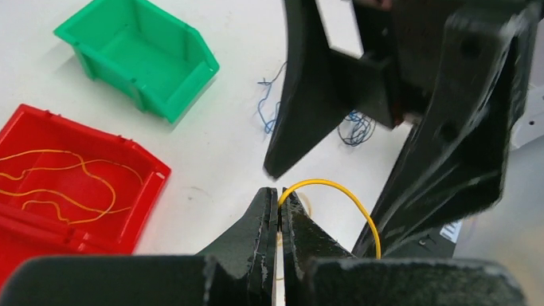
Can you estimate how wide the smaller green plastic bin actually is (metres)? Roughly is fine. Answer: 0.13 m
